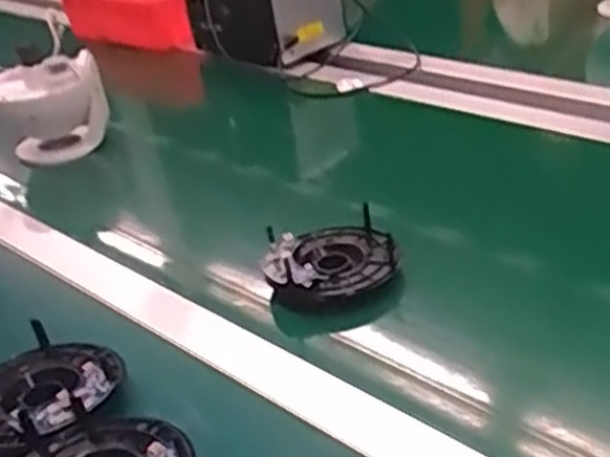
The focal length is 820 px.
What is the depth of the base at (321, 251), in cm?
62.4
